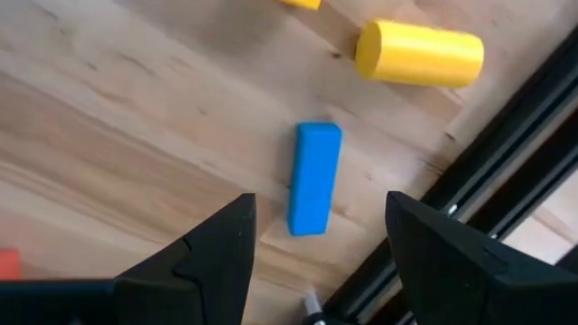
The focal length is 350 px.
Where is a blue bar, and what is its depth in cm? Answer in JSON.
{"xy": [315, 177], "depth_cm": 21.5}
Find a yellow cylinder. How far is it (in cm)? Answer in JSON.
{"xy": [420, 54], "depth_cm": 17.6}
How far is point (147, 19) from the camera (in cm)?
17.5
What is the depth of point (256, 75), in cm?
19.5
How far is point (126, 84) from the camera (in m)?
0.186
